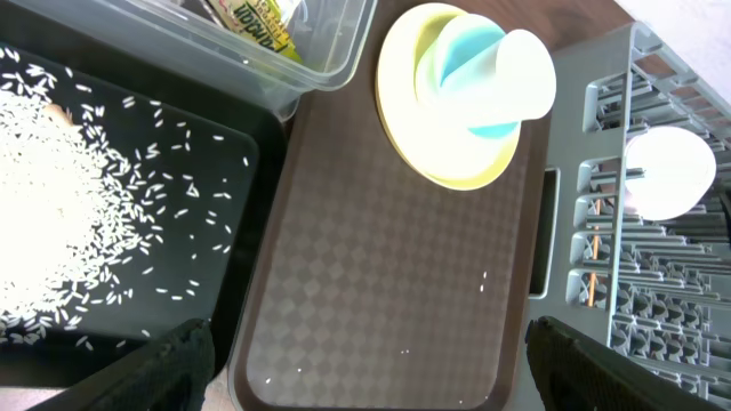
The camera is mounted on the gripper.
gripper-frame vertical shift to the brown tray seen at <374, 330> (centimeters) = down: 17
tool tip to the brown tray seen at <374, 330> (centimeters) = 25
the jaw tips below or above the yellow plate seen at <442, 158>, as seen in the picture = below
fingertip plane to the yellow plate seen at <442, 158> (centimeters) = 28
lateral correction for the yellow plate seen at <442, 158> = right
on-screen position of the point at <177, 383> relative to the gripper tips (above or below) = below
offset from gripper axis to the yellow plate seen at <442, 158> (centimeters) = right: 7, down: 5
